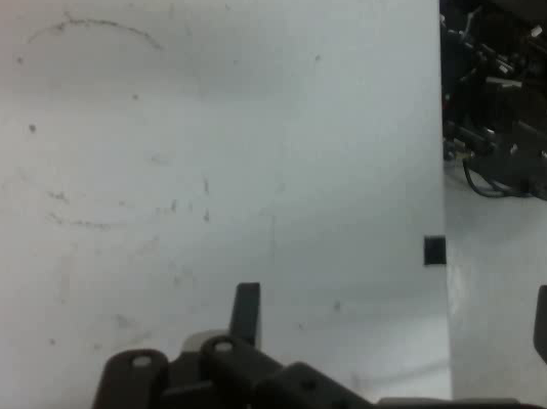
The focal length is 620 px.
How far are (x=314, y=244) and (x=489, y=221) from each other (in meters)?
1.010

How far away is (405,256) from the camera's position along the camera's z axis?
0.360 m

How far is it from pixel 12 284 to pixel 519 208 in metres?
1.144

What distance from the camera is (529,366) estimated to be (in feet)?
4.323

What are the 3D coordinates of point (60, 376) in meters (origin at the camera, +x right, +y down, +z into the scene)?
(-0.115, 0.093, 0.344)

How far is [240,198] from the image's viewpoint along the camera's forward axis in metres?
0.345

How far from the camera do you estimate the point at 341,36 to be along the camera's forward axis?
0.343m

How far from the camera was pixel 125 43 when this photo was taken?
329 millimetres

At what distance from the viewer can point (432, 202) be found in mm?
360

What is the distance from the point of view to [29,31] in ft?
1.056

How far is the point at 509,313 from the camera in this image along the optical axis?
4.268 feet

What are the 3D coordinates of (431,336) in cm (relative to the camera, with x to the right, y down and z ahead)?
(9.4, 7.9, 36.7)

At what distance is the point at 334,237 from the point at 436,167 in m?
0.073

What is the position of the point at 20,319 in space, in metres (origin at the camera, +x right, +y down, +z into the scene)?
(-0.134, 0.061, 0.337)

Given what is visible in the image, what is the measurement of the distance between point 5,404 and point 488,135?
85.2 cm

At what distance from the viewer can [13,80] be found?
324 millimetres

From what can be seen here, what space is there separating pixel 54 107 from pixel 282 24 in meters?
0.129

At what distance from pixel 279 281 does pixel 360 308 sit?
0.165 feet
